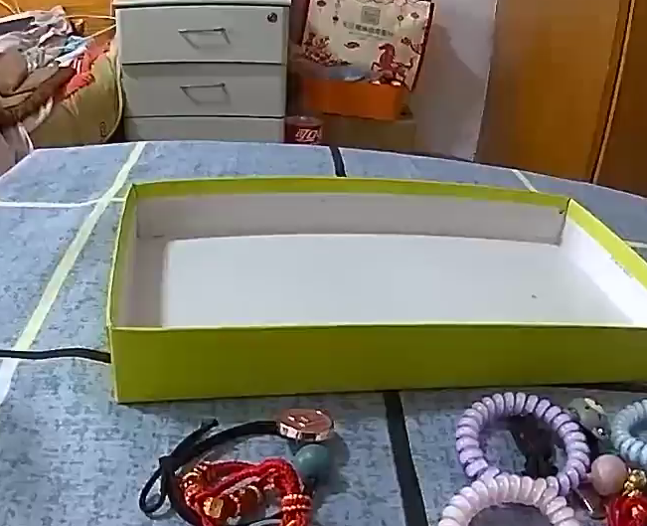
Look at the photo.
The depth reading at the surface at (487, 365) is 24cm.
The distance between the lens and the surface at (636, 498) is 18cm.
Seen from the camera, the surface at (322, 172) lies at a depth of 45cm.
